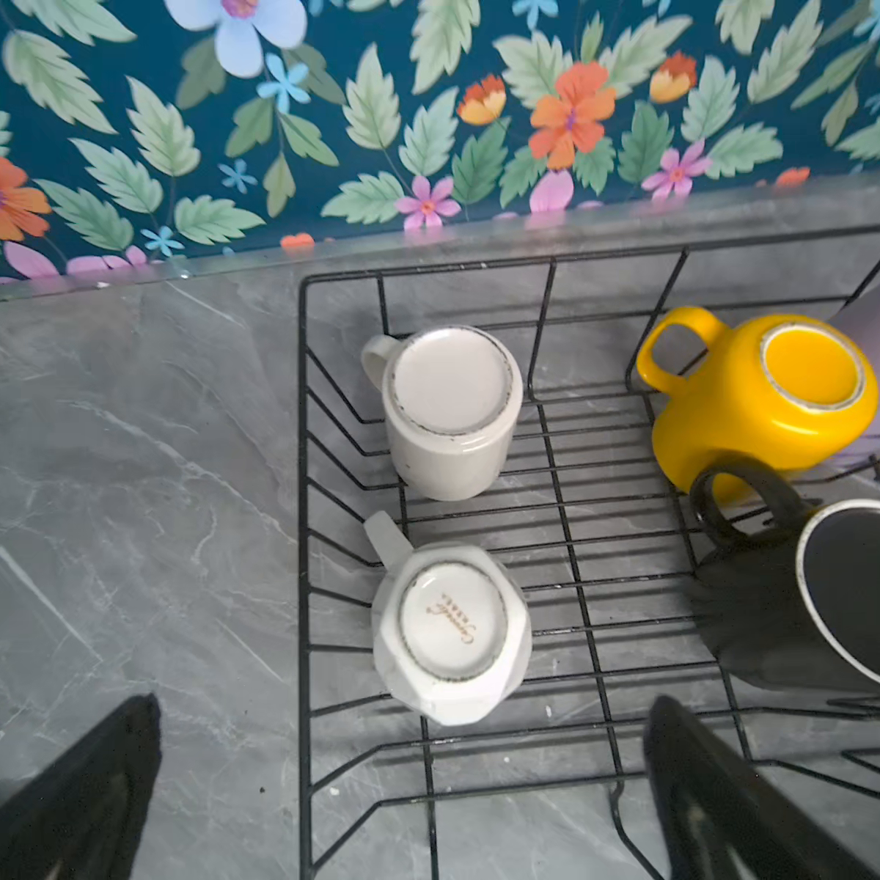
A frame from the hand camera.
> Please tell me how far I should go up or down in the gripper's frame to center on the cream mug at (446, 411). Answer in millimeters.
down 20 mm
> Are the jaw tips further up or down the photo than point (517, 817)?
up
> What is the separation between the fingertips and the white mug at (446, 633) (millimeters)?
115 mm
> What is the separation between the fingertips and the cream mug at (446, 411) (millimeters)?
197 mm
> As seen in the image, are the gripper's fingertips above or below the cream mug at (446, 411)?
below
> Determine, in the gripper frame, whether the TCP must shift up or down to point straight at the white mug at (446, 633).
down
